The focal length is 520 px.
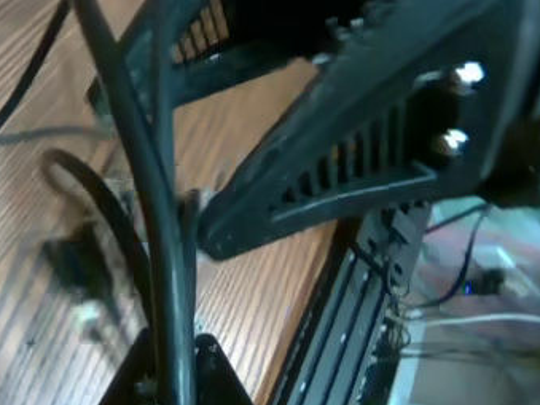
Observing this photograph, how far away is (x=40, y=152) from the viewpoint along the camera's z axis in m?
0.28

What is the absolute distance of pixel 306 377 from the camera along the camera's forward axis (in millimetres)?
379

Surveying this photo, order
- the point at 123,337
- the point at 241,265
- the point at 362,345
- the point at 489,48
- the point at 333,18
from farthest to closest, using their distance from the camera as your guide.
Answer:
1. the point at 362,345
2. the point at 241,265
3. the point at 123,337
4. the point at 333,18
5. the point at 489,48

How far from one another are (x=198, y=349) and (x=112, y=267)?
0.24 metres

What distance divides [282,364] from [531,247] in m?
1.28

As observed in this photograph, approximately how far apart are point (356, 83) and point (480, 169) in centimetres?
5.1

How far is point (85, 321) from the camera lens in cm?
29.2

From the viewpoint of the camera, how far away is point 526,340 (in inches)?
58.41

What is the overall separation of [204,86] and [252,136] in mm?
231

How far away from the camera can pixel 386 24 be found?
0.339 feet

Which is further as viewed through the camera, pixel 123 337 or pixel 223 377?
pixel 123 337

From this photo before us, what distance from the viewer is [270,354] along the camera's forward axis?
1.237 feet

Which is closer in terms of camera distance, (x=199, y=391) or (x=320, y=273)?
(x=199, y=391)

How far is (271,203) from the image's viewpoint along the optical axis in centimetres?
11.8

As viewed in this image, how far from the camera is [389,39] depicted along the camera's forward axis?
0.10m

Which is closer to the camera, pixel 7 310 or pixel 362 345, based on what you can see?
pixel 7 310

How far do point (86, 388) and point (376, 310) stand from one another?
23.4cm

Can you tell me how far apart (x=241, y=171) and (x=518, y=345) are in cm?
161.3

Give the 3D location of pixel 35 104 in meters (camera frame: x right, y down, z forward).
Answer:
(-0.137, -0.057, 0.284)

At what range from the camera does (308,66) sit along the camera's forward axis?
0.44 meters

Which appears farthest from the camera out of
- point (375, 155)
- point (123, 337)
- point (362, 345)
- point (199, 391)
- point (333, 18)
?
point (362, 345)

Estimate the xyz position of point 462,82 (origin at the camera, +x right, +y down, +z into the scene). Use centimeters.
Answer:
(4.1, -2.6, 11.9)

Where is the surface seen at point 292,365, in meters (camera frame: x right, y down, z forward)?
(0.014, 0.115, 0.380)
